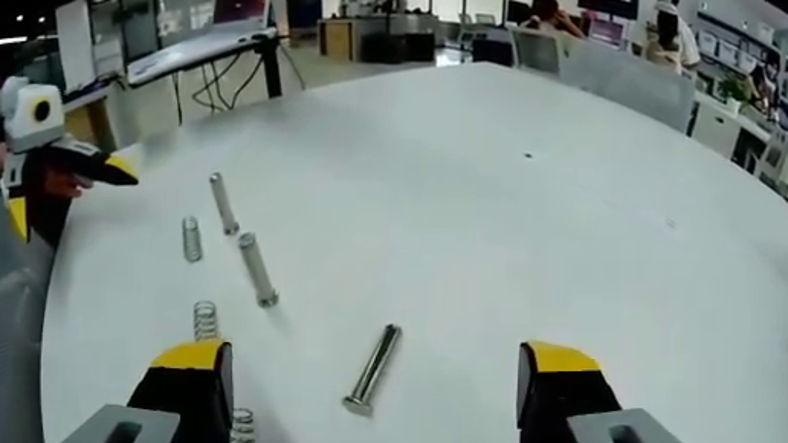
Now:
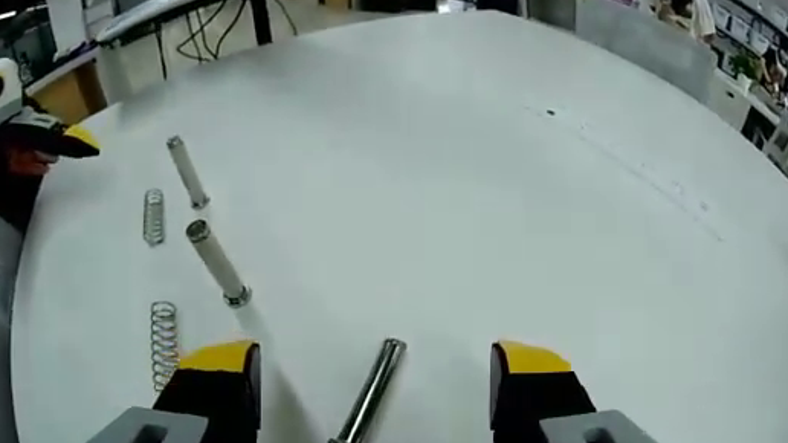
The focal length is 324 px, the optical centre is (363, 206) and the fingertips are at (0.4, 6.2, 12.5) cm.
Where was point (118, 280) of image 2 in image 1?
[158, 288]
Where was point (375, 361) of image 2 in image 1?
[379, 341]
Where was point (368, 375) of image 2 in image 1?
[374, 351]
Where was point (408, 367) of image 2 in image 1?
[405, 346]
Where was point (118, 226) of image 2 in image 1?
[156, 246]
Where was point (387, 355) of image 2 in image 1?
[388, 337]
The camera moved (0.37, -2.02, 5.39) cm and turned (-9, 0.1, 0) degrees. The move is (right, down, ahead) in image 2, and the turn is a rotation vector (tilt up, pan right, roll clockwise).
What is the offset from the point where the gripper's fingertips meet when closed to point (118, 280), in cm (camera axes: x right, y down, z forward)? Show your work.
Match in image 1: (158, 288)
Lens distortion: too large to triangulate
Depth by eye ≈ 17.4 cm
Right of the camera ≈ -17.1 cm
Down from the camera ≈ 5.2 cm
Offset = (right, down, depth) - fingertips = (-17.1, 5.2, 17.4) - (0.4, 6.2, 12.5) = (-17.5, -1.0, 4.9) cm
Between the fingers? no
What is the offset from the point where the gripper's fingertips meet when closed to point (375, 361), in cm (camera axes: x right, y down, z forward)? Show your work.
Match in image 1: (379, 341)
Lens distortion: small
With the camera's turn undone = (379, 341) rotated by (9, -0.1, 0) degrees = (378, 284)
Shift in y = 284 - 361 = -77 px
Pixels from centre = 284 - 206 = 78 px
Depth = (focal length × move down - pixels from centre × move ahead) / shift = (324 × (-2.02) - 78 × 5.39) / (-77) = (-654.48 - 420.42) / (-77) = -1074.9 / (-77) = 14.0 cm
Right of the camera ≈ 0.6 cm
Down from the camera ≈ 7.4 cm
Offset = (right, down, depth) - fingertips = (0.6, 7.4, 14.0) - (0.4, 6.2, 12.5) = (0.2, 1.2, 1.5) cm
Between the fingers? maybe
